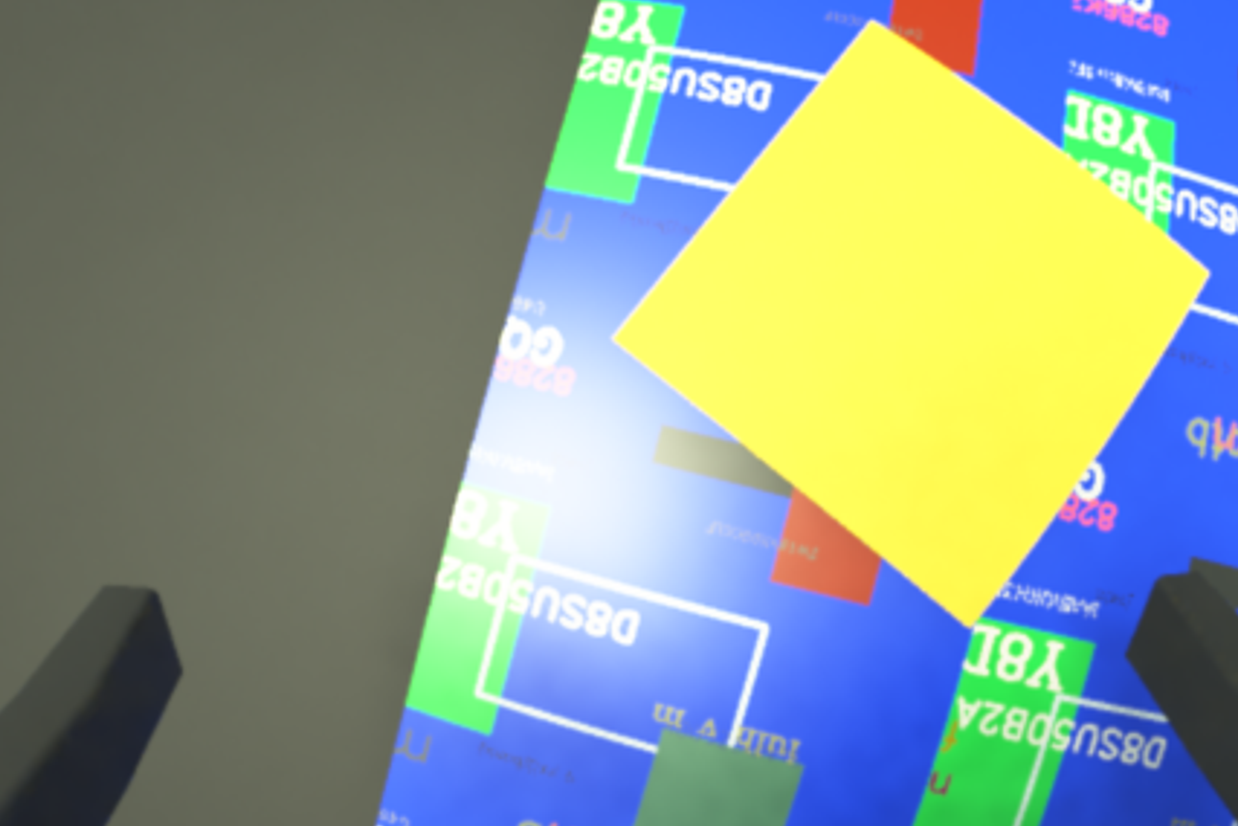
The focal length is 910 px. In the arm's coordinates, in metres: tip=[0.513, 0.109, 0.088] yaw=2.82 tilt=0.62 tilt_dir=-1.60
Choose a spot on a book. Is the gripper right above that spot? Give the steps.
Book: pixel (772, 702)
Spot straight below the gripper: (710, 604)
Error right in the image ~ 0.010 m
Error up in the image ~ -0.015 m
Image right, in the arm's axes = (cos(yaw), sin(yaw)) = (cos(2.82), sin(2.82)) = (-0.949, 0.316)
Image up, in the arm's axes = (-sin(yaw), cos(yaw)) = (-0.316, -0.949)
Move = error right * image right + error up * image up = 0.010 * (-0.949, 0.316) + (-0.015) * (-0.316, -0.949) = (-0.005, 0.017) m
New position = tip + move = (0.513, 0.109) + (-0.005, 0.017) = (0.508, 0.126) m
Distance to move = sqrt((-0.005)**2 + 0.017**2) = 0.018 m
Lined up (within 0.02 m)? 0.018 < 0.02, so yes
